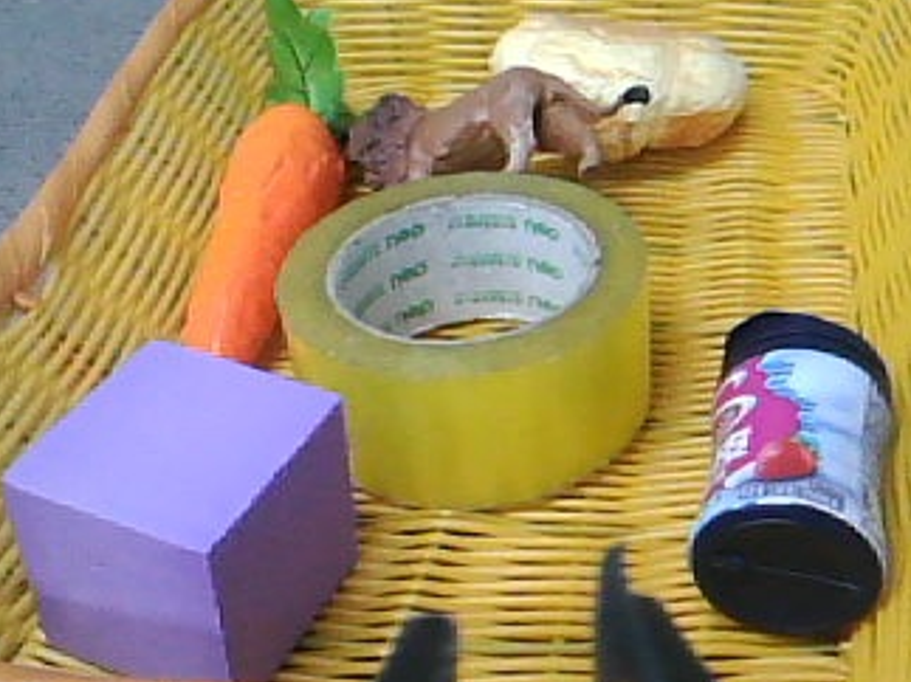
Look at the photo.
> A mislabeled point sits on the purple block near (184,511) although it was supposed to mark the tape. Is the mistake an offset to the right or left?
left
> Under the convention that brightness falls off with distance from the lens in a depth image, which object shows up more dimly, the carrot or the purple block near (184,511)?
the carrot
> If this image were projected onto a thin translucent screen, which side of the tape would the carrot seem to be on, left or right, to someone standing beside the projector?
left
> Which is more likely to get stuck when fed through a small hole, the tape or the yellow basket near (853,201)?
the yellow basket
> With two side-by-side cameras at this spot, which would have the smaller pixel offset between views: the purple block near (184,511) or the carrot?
the carrot
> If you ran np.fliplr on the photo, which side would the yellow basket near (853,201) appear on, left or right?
left
